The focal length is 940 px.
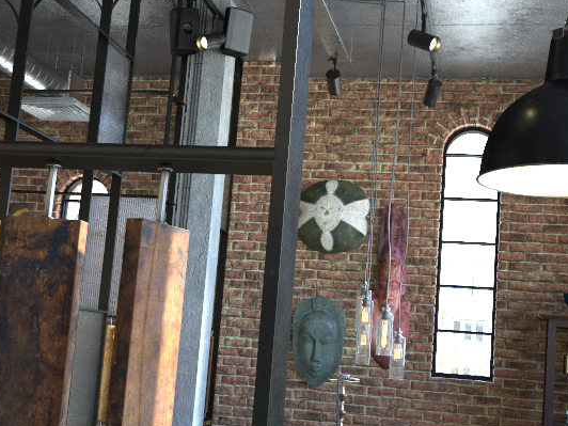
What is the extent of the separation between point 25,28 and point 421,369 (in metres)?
3.85

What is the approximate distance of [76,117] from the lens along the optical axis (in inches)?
269

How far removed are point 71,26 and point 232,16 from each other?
4.73ft

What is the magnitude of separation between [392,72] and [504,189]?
374 cm

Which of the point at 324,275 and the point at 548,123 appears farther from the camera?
the point at 324,275

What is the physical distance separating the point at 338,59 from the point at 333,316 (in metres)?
1.77

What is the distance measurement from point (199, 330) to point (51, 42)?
2564 mm

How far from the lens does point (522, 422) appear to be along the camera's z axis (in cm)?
624

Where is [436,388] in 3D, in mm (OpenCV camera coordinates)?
(1031, 1184, 6384)

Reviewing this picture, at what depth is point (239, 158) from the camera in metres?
0.65

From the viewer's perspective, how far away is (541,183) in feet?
10.2

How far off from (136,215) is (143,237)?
15.0 ft

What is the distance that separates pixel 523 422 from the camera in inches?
245

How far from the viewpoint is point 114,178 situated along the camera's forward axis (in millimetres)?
4583

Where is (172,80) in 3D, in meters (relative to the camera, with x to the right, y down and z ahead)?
(-0.62, -0.74, 5.23)

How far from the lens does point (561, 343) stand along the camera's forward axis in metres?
6.28

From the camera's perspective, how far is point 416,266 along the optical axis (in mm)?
6558

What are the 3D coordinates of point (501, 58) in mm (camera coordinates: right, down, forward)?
(1427, -1020, 6214)

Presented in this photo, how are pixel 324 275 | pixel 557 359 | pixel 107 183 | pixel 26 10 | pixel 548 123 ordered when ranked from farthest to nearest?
1. pixel 107 183
2. pixel 324 275
3. pixel 557 359
4. pixel 26 10
5. pixel 548 123

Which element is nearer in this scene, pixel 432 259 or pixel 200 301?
pixel 200 301

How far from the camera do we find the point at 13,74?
11.8 ft

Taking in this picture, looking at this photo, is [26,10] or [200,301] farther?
[200,301]

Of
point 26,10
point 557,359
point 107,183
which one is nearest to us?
point 26,10
